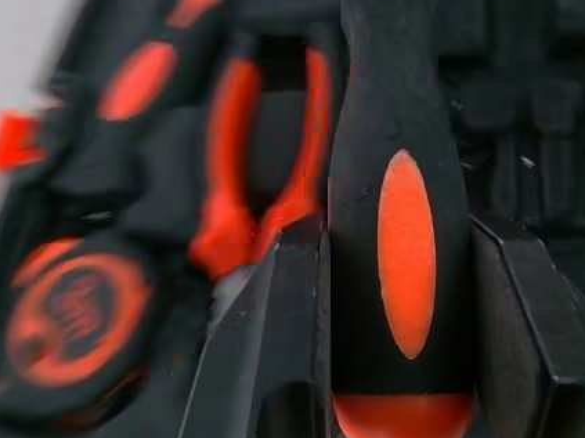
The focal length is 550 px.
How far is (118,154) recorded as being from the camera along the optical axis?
204 mm

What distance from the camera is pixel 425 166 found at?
83mm

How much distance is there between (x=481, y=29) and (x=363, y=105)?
0.412 feet

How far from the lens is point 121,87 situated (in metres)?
0.210

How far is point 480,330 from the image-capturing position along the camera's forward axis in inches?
2.99

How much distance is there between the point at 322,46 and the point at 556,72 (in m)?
0.083

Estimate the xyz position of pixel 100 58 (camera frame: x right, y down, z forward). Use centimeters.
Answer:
(-7.8, -6.6, 23.1)

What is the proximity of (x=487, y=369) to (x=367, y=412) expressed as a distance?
0.018 metres

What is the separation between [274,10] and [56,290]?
0.131 meters

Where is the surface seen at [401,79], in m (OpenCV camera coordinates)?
(0.019, -0.024, 0.092)

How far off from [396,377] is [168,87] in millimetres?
162

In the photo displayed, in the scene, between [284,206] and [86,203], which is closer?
[284,206]

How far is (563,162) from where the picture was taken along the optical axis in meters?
0.159

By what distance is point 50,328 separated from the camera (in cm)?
18.2

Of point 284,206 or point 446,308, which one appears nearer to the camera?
point 446,308

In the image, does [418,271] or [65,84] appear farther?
[65,84]

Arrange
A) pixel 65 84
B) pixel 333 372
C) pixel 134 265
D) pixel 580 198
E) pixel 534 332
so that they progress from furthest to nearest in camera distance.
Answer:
pixel 65 84 → pixel 134 265 → pixel 580 198 → pixel 333 372 → pixel 534 332

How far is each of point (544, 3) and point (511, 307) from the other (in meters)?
0.168

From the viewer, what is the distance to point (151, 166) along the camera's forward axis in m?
0.200

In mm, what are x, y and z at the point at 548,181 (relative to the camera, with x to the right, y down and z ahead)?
(77, -11, 158)

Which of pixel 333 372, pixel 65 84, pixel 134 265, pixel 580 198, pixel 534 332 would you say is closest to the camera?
pixel 534 332

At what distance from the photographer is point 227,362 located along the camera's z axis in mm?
63

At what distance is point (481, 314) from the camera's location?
3.00 inches
